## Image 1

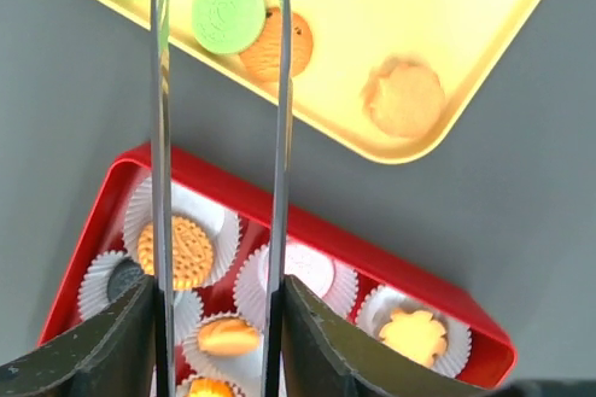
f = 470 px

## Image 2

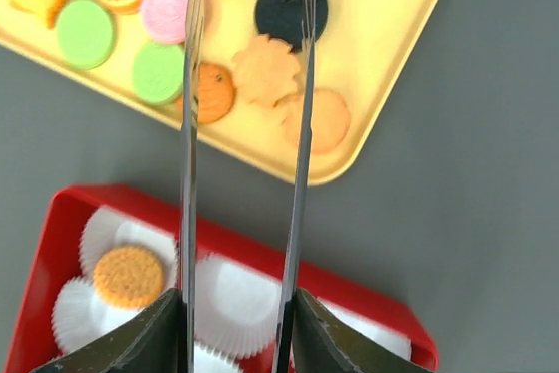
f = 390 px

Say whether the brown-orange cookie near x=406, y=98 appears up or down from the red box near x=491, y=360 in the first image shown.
up
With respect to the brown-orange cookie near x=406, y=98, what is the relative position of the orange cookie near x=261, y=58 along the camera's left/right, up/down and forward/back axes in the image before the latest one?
left: 82 millimeters; up: 25 millimeters; forward: 7 millimeters
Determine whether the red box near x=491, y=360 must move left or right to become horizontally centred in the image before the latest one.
left
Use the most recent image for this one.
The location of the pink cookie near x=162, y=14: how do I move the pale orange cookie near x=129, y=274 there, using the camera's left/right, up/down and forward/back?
right: 26 millimeters; up: 172 millimeters; back: 18 millimeters
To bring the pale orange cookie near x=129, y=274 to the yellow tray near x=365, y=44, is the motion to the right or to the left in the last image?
right
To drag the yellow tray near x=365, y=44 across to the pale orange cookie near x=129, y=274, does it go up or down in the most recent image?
down
